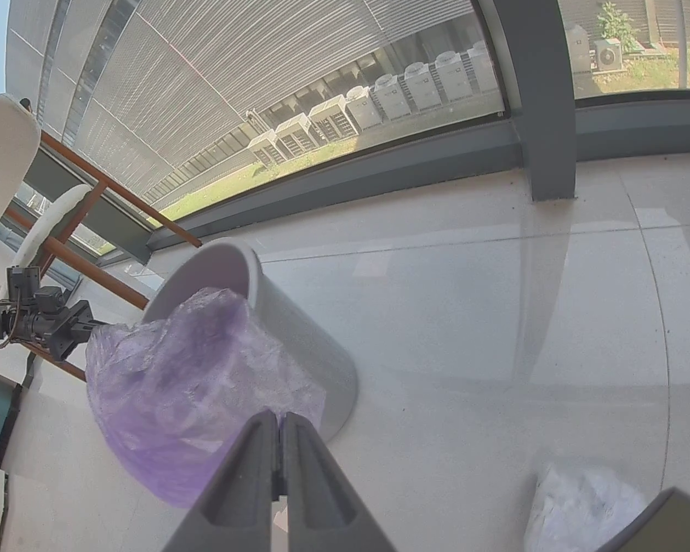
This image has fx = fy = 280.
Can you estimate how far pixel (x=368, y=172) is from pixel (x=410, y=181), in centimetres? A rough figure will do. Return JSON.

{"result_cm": 8}

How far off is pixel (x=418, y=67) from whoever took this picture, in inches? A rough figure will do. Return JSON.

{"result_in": 16}

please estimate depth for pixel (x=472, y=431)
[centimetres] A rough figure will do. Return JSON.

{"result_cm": 30}

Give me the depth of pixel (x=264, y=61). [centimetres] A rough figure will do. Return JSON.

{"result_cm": 45}

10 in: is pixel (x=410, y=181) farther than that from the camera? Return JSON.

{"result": true}

